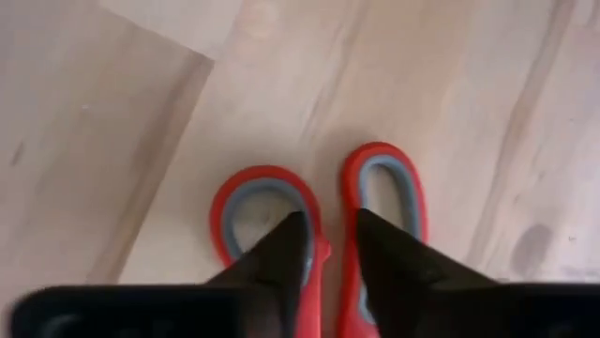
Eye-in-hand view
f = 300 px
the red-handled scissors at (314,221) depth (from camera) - 94 mm.
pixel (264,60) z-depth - 95 mm.
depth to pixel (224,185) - 92 mm.
